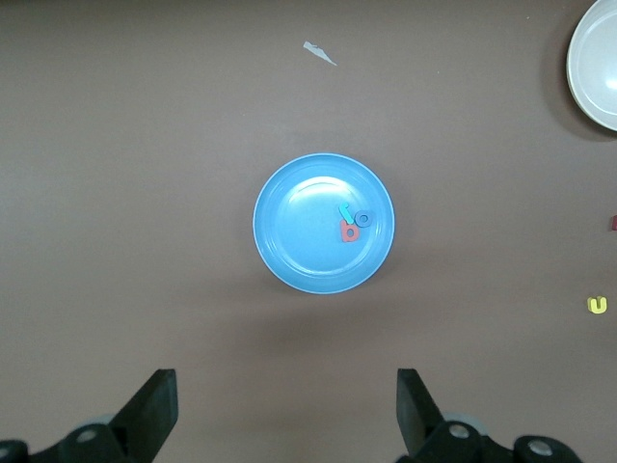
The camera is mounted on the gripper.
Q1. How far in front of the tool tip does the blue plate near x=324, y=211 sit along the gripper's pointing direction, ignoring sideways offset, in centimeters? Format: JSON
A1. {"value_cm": 38.0}

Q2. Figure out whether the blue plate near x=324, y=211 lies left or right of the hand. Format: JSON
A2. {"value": "right"}

